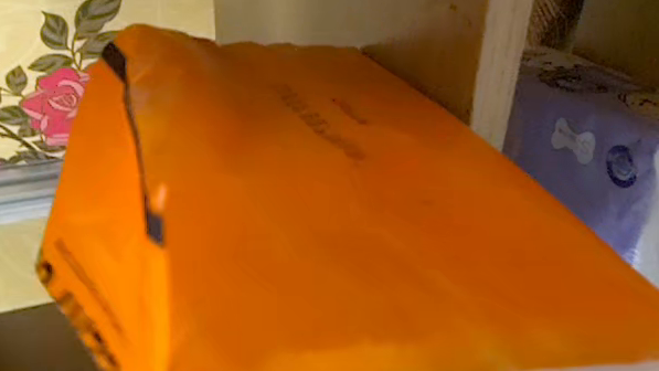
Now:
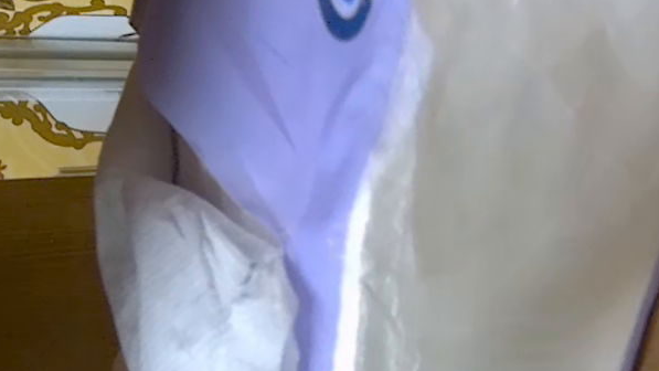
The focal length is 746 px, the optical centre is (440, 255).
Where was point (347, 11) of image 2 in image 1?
[626, 174]
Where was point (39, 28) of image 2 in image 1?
hidden
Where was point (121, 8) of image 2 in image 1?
hidden
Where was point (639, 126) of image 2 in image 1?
out of view
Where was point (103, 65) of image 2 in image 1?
hidden
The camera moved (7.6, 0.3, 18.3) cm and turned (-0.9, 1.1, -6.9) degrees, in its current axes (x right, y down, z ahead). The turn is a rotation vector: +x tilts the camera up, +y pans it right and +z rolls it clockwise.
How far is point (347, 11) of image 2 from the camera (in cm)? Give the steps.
Same point in image 1: (626, 174)
Lens distortion: small, but non-square pixels can throw off triangulation
Depth by eye: about 8.6 cm
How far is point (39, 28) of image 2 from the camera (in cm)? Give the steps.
Same point in image 1: hidden, so can't triangulate
Depth by eye: about 63.2 cm
